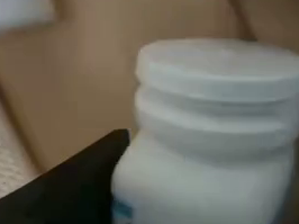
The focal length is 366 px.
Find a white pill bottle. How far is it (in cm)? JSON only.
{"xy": [214, 135], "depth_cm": 7.0}
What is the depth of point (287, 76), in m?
0.071
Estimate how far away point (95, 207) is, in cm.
7.6
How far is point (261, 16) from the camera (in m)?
0.100
